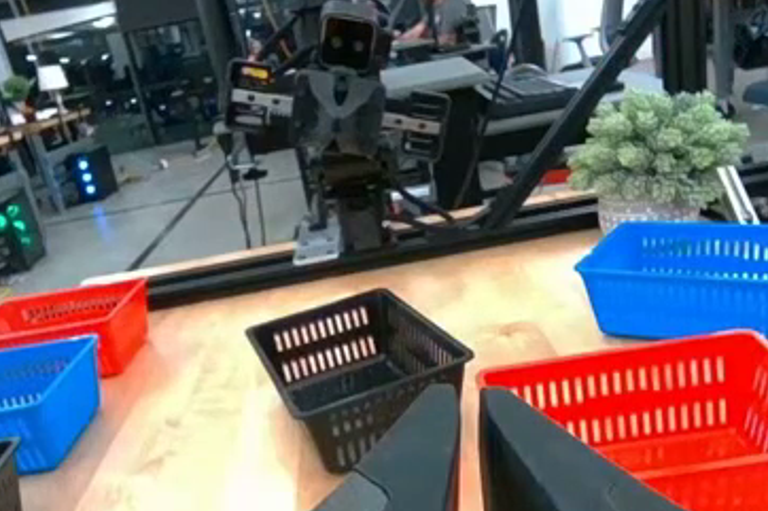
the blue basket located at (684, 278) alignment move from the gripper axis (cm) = right by 17.5 and down by 8.4
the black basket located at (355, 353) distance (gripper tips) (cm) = 42.8
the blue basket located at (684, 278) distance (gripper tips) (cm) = 38.6
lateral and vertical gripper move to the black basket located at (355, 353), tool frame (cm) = left by 4.7 and down by 16.4
